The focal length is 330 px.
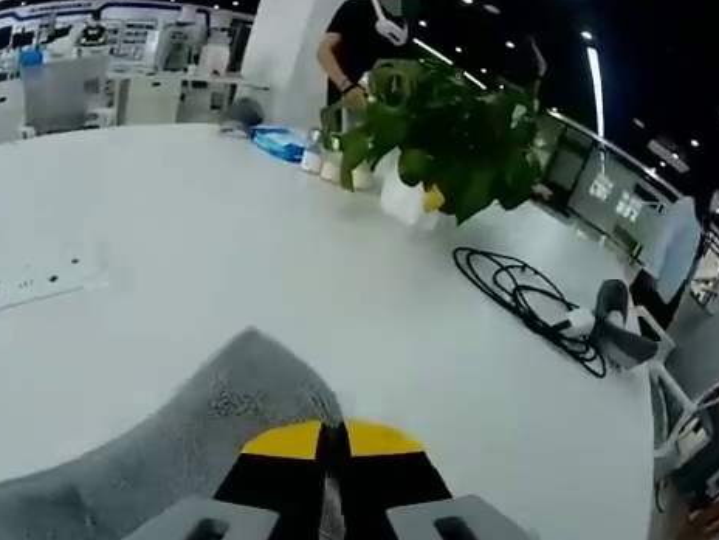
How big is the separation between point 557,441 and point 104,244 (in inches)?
20.35

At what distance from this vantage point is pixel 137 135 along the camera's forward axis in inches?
21.74

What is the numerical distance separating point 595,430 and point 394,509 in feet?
1.24

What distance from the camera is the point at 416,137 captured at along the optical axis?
445 mm

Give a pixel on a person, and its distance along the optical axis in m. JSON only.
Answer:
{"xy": [364, 36], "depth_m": 1.123}

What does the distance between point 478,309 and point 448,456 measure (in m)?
0.23

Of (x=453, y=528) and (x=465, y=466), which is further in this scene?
(x=465, y=466)

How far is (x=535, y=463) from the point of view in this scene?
22.8cm

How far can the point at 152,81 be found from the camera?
1.73m

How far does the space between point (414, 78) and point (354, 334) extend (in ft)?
1.24

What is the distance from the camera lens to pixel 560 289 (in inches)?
23.20

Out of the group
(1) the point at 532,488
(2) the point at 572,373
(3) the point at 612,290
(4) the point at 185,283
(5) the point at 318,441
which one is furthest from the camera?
(3) the point at 612,290

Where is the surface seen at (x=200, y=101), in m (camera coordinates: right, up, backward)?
(-1.453, 1.562, -2.484)

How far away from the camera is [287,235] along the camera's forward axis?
16.07 inches

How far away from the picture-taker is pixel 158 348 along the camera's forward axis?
21.2 centimetres

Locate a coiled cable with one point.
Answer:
(535, 301)

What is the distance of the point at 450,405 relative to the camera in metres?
0.26

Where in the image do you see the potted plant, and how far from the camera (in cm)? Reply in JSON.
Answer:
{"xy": [457, 135], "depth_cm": 43.0}

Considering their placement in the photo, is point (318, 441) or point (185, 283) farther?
point (185, 283)

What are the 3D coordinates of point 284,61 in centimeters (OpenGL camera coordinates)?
(-63.1, 180.0, -236.1)
